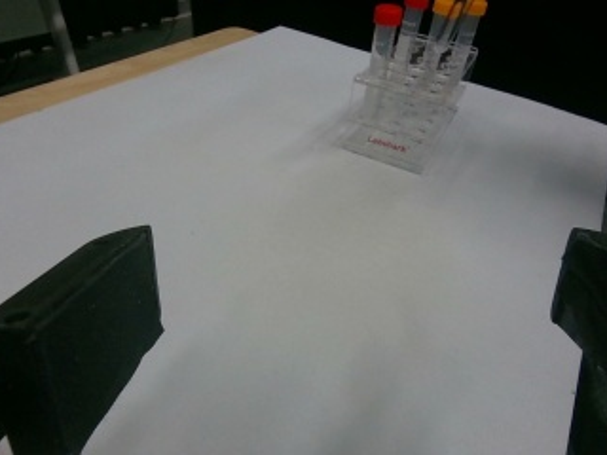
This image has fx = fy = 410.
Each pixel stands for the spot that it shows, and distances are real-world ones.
measured distance point (x=59, y=137) to point (x=410, y=431)	37.6 cm
which nearer point (x=410, y=431) vs point (x=306, y=63)	point (x=410, y=431)
point (x=249, y=253) range from camera	28.8 cm
